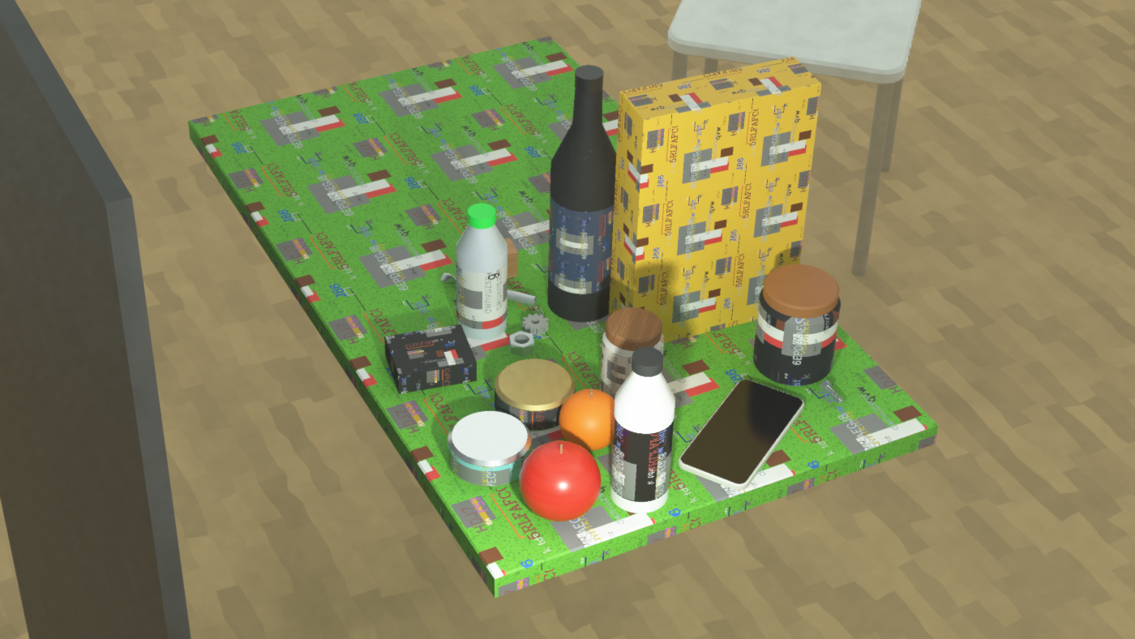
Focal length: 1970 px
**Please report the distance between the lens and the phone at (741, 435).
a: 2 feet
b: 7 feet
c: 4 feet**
b

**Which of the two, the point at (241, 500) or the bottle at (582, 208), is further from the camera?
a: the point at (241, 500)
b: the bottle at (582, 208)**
a

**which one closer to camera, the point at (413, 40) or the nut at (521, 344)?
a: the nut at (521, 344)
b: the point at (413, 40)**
a

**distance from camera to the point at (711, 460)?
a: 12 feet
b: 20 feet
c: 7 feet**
c

